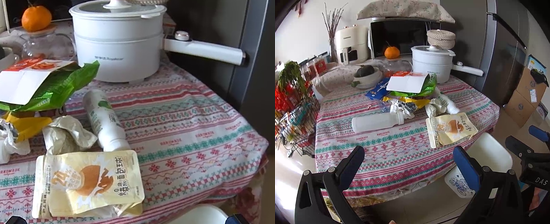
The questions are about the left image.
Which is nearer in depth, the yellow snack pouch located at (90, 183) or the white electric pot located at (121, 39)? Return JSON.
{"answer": "yellow snack pouch"}

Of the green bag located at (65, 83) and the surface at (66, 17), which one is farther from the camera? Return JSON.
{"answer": "surface at (66, 17)"}

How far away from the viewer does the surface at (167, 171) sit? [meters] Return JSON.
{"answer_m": 0.355}

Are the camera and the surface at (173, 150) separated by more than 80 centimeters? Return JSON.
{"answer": false}

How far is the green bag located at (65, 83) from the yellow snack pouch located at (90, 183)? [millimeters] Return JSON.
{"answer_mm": 166}

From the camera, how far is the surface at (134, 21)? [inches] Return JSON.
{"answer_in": 18.6}

